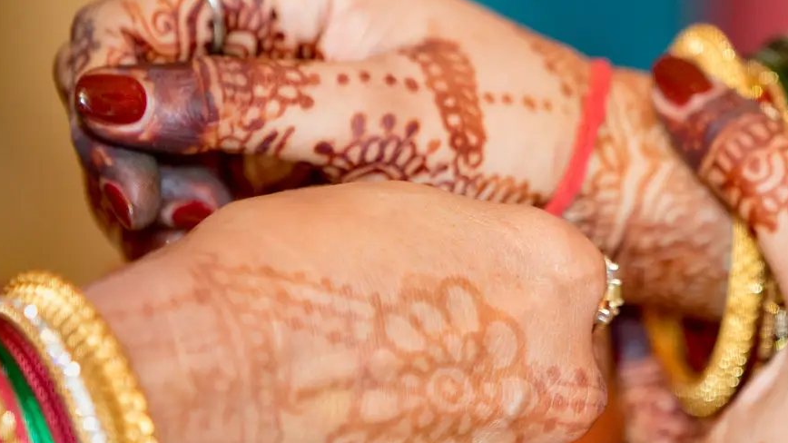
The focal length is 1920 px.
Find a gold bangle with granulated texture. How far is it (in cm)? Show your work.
Pixel: (739, 276)
Edge pixels: (712, 415), (723, 35)
Apparent size = sqrt((723 - 712)^2 + (415 - 35)^2) = 380 px
True size: about 7.2 cm
Depth = focal length * true size / apparent size = 1920 * 7.2 / 380 = 36.4 cm
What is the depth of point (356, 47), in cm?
36.0
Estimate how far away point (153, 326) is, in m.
0.280
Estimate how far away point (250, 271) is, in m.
0.291
